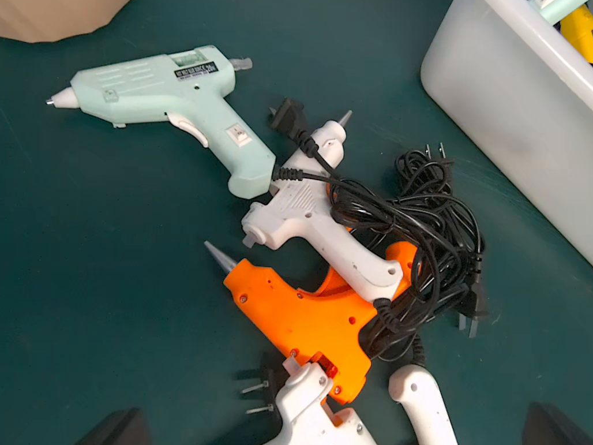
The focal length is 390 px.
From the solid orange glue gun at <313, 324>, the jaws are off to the right as seen in the photo.
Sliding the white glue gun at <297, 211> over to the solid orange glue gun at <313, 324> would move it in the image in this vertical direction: down.
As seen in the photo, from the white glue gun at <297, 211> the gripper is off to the right.
